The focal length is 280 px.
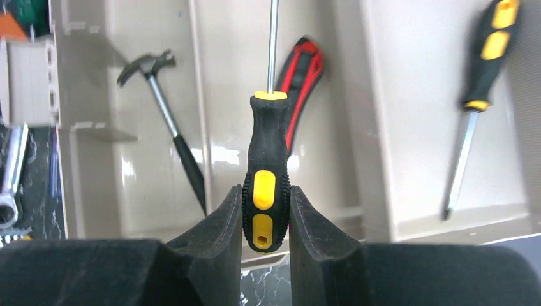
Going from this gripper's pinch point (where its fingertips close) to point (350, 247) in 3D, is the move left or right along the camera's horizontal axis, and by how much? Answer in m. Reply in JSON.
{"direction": "right", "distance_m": 0.022}

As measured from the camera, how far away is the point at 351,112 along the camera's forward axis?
22.8cm

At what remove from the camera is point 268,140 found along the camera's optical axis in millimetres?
128

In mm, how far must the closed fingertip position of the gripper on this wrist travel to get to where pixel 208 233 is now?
69

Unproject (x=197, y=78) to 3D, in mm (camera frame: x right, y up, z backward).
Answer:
(-63, 66, -235)

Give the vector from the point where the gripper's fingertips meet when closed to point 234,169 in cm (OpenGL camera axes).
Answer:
(-3.4, 0.6, -12.0)

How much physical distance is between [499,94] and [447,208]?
0.119m

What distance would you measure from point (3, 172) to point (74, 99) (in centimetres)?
16.7

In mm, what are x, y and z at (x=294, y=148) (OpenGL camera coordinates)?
(24, 7, -282)

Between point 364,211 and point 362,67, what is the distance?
11.4cm

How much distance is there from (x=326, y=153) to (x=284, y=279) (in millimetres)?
217

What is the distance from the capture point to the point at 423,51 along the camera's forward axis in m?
0.241

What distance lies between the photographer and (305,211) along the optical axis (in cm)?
10.4

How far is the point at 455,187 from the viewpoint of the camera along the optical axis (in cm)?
23.4

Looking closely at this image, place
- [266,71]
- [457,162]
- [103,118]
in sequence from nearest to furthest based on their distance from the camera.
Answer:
[457,162] < [266,71] < [103,118]

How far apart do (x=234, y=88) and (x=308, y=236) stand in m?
0.221

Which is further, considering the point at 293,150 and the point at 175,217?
the point at 175,217

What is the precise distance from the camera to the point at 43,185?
0.354m

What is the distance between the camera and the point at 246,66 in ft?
0.920

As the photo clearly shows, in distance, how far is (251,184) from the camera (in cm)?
12.8

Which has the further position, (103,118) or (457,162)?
(103,118)

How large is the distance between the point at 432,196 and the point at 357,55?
0.438ft

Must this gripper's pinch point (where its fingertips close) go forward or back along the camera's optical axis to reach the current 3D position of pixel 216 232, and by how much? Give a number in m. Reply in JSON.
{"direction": "back", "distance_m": 0.066}

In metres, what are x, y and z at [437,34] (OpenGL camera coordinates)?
(0.149, 0.109, -0.244)

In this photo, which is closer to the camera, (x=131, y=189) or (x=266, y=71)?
(x=266, y=71)

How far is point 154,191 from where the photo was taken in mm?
374

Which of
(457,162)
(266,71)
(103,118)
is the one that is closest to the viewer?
(457,162)
